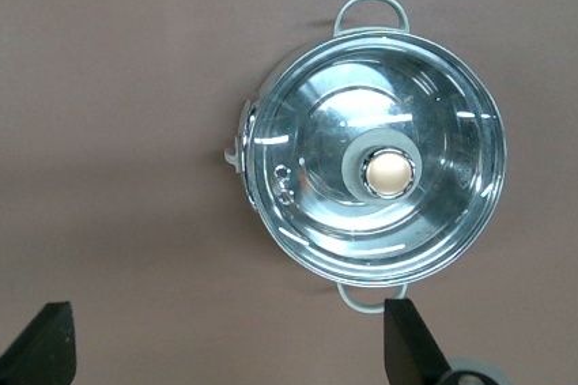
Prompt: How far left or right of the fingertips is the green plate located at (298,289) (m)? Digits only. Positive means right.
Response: not in this picture

Prompt: How much lateral travel brings the tool tip in line with the lidded pot located at (377,172) (m)? Digits only. Count right as positive.
Response: +0.11

